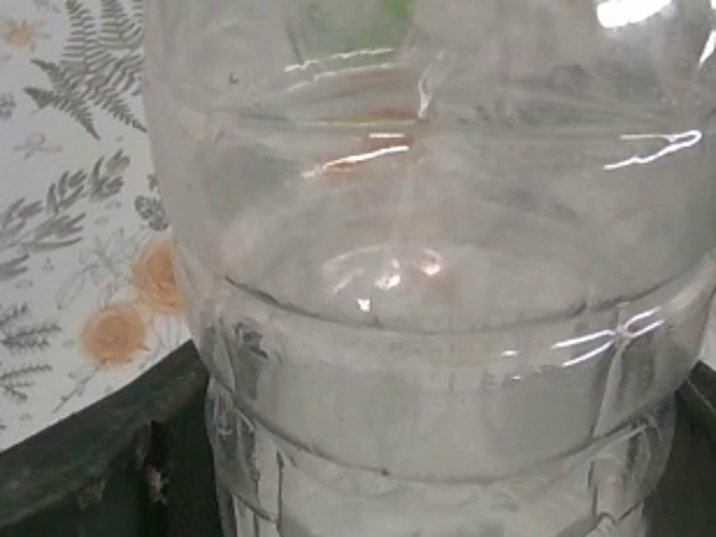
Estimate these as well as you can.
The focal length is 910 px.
A string stretched from pixel (556, 535) to pixel (49, 421) would measure 36 centimeters.
Of the two, pixel (424, 435) and pixel (49, 421), the one nearest the camera is pixel (424, 435).
In this photo, of pixel (80, 512) and pixel (122, 377), the more distant one is pixel (122, 377).
Out of pixel (36, 289) and pixel (554, 417), the one further from the camera is pixel (36, 289).
Pixel (556, 535) appears at a camera distance of 10 centimeters.
